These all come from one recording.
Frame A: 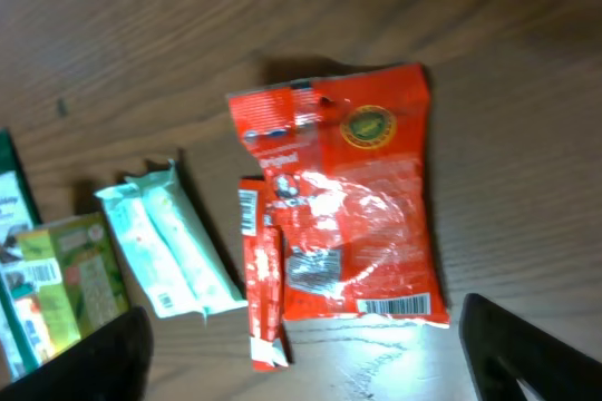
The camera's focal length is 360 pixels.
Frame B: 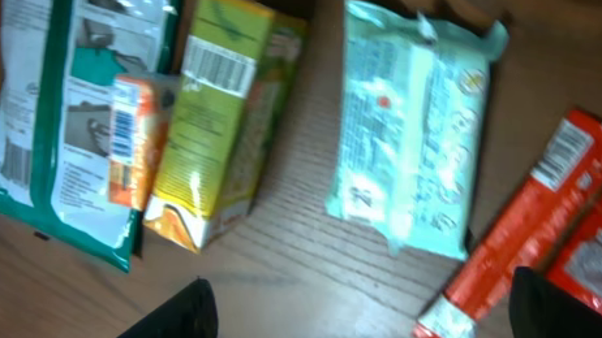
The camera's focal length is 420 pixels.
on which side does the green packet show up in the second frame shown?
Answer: right
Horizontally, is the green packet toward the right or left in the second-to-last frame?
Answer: left
